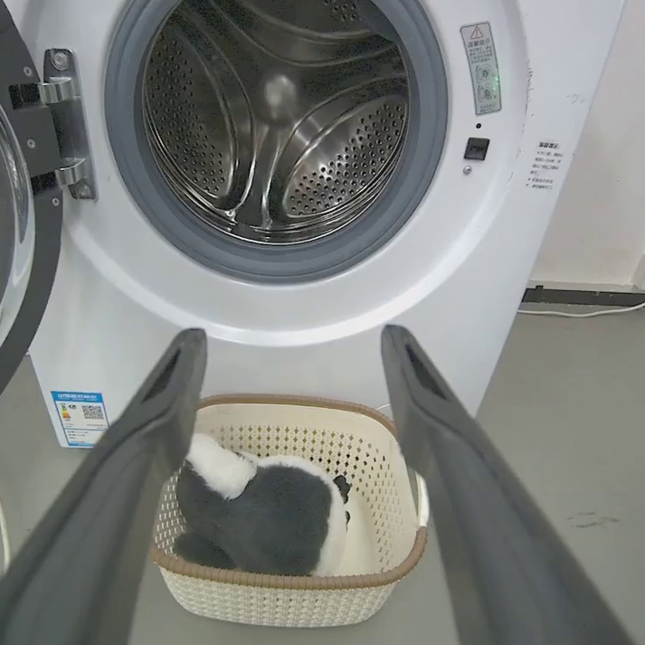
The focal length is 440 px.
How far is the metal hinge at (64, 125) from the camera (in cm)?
40.8
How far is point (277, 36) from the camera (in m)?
0.690
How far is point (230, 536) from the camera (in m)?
0.499
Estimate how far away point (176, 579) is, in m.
0.422
